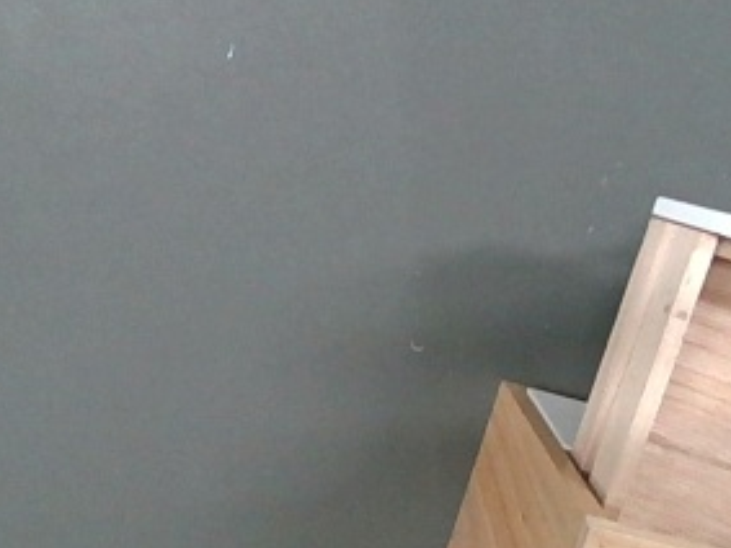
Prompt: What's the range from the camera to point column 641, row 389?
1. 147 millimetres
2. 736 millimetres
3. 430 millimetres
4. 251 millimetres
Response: 3.

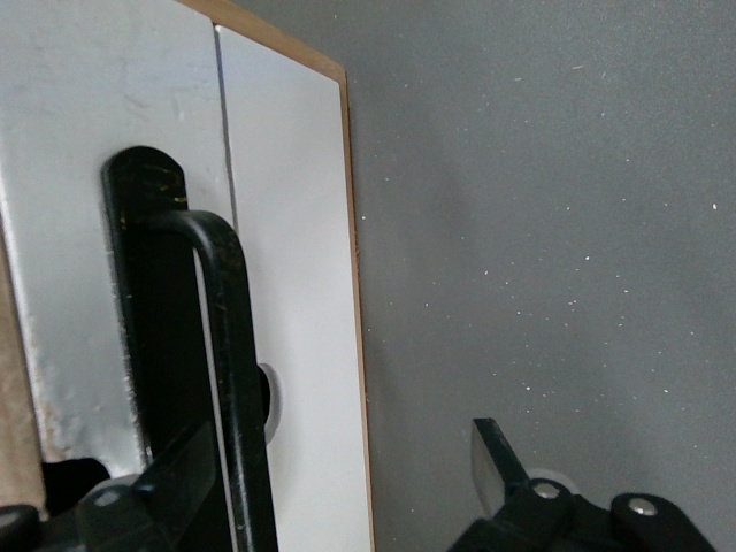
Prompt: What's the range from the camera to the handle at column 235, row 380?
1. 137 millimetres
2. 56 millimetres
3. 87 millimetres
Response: 1.

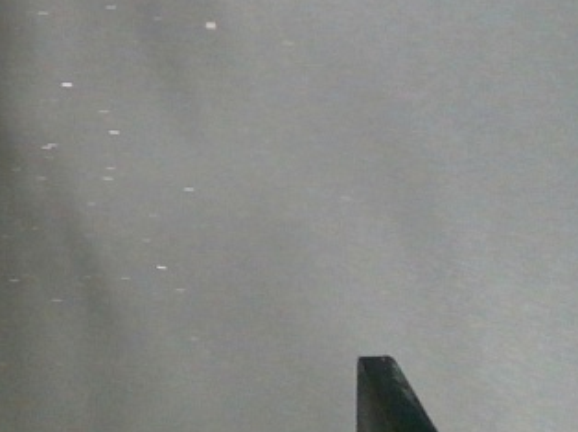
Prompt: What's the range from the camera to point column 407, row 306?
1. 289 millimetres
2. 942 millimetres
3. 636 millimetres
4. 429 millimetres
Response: 1.

